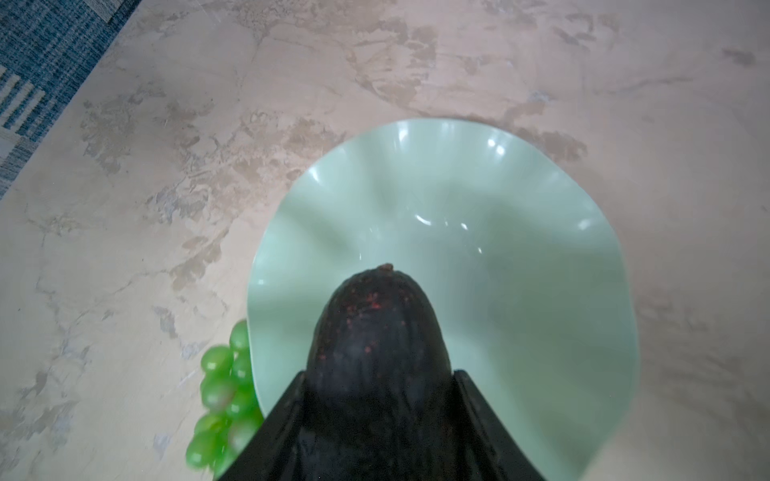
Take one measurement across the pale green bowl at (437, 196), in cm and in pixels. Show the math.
Physical span: about 23.3 cm
Opposite edges: (260, 243), (635, 330)
Span in the image = sqrt((635 - 260)^2 + (330 - 243)^2) = 385 px
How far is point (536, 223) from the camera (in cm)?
18.1
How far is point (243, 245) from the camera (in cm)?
26.8
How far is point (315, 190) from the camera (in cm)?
21.2
